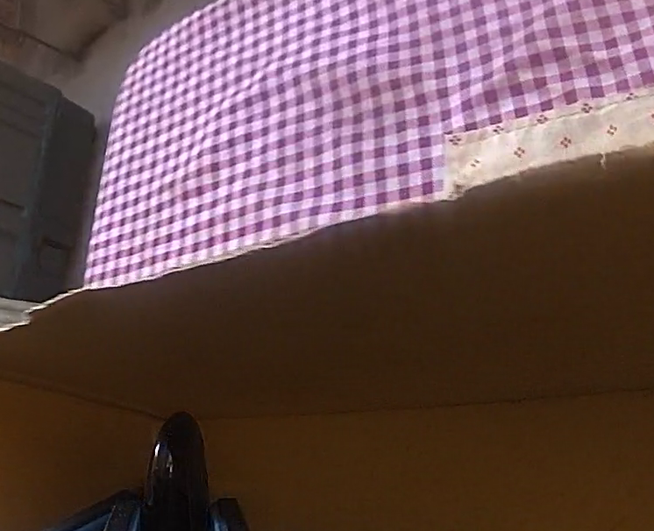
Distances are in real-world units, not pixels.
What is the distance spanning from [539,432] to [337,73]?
0.526 ft

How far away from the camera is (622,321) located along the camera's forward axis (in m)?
0.103

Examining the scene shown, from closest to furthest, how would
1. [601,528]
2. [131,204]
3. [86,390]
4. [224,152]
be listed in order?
1. [601,528]
2. [86,390]
3. [224,152]
4. [131,204]

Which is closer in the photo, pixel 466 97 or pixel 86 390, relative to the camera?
pixel 86 390

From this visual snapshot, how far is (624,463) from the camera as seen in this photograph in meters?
0.148

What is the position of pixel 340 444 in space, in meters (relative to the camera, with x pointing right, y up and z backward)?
(0.005, -0.054, -0.196)

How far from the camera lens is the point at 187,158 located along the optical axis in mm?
297

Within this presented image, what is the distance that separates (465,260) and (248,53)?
0.771 feet

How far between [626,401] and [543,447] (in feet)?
0.083

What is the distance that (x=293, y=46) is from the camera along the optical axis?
0.280m

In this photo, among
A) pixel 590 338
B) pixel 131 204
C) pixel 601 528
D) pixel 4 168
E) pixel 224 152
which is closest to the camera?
pixel 590 338

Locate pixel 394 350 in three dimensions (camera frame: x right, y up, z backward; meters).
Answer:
(0.014, -0.016, -0.128)

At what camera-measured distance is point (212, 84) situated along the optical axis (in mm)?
306

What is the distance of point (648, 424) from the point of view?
147 millimetres

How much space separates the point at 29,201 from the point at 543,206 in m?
1.107

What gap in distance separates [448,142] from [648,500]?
0.129m

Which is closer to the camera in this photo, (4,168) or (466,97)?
(466,97)

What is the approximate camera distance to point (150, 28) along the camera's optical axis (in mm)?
1240

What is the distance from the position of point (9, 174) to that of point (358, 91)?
0.944 m

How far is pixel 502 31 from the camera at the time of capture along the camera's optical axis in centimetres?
21.7

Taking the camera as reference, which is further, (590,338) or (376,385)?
(376,385)

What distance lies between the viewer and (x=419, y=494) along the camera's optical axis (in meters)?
0.177

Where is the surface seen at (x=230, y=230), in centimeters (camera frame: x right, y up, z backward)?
(-3.9, 1.4, -26.6)
